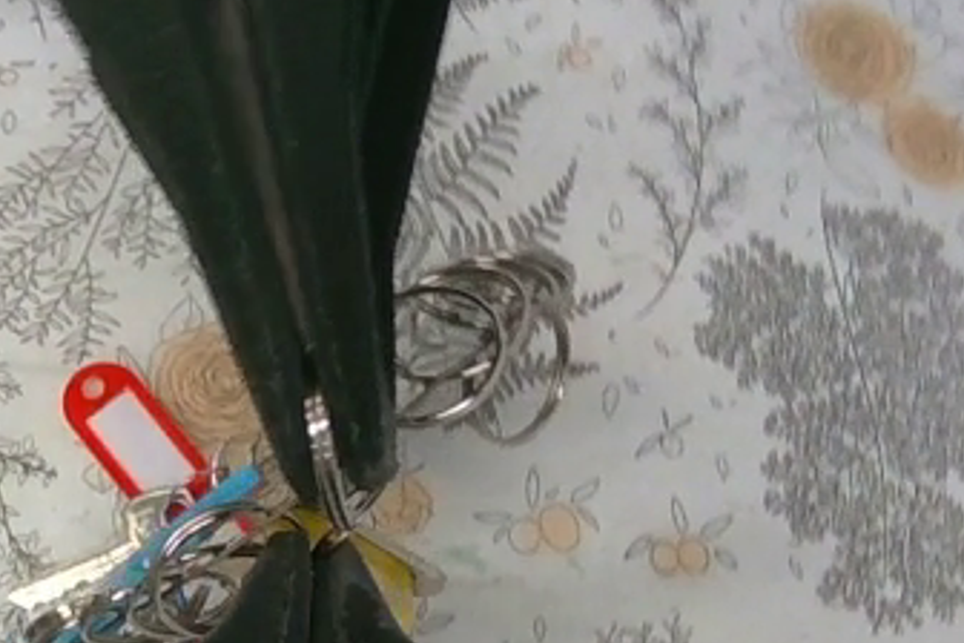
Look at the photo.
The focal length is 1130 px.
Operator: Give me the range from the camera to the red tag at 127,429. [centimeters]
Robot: Approx. 30.1 cm
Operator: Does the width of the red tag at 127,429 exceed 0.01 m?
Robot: Yes
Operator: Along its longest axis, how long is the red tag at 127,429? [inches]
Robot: Approx. 1.6 in
